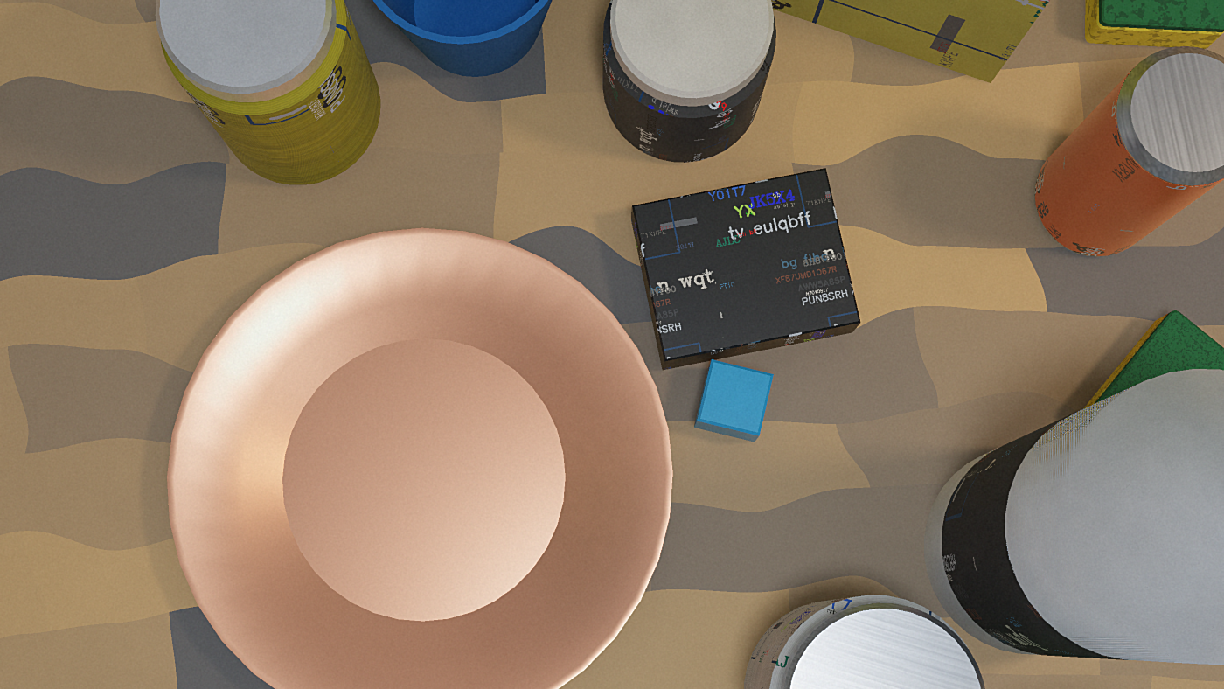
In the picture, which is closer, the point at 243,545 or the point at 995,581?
the point at 995,581

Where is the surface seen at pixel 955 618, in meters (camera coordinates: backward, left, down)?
(-0.751, -0.144, 0.115)

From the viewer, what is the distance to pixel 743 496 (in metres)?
0.765

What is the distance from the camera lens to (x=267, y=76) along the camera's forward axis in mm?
655

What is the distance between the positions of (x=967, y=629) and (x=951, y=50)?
0.247 meters

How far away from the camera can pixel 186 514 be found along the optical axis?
74.4 cm

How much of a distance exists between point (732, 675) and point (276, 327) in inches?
9.54

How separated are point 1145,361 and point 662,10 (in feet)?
0.825

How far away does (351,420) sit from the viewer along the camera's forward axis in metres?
0.765

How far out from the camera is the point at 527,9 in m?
0.795

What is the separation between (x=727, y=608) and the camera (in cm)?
75.8

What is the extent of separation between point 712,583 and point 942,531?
0.101 meters

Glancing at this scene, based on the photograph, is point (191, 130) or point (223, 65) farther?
point (191, 130)

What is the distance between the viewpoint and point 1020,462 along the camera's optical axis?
2.018 ft

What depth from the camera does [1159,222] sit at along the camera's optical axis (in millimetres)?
720

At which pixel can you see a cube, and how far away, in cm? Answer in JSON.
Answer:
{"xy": [733, 400], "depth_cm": 74.5}

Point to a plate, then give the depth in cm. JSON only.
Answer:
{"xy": [420, 470], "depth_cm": 76.2}

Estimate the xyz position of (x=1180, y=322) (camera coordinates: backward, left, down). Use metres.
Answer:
(-0.754, -0.239, -0.009)
